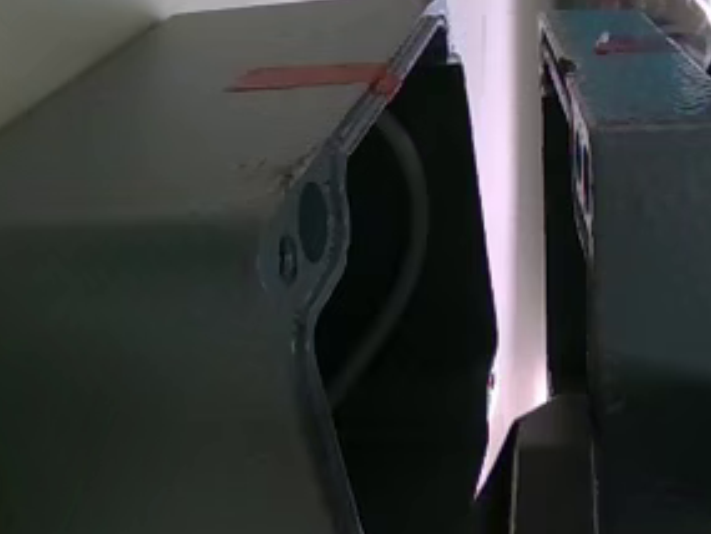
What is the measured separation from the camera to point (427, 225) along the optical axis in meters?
0.15

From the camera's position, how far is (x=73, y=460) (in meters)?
0.10

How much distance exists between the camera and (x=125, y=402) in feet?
0.29

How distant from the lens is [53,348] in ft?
0.29

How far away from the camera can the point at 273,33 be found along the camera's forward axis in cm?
13.1

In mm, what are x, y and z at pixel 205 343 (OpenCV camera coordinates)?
(-12, 6, 83)

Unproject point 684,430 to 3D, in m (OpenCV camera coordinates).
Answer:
(0.031, 0.015, 0.087)

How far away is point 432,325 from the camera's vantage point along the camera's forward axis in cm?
16.3

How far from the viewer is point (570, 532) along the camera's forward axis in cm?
7.2

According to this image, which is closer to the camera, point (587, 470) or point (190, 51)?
point (587, 470)

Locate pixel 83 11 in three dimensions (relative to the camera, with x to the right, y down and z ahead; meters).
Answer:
(-0.032, -0.031, 0.127)

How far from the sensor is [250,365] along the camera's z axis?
0.271 feet

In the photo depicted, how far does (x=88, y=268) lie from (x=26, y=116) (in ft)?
0.13

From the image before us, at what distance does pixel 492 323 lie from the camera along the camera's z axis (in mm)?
164

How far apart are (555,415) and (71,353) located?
1.73 inches

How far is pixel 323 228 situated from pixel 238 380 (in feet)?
0.05

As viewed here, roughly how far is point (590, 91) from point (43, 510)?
2.65 inches

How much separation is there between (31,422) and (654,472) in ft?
0.19

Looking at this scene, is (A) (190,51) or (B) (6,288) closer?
(B) (6,288)

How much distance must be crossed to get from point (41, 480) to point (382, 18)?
2.78 inches
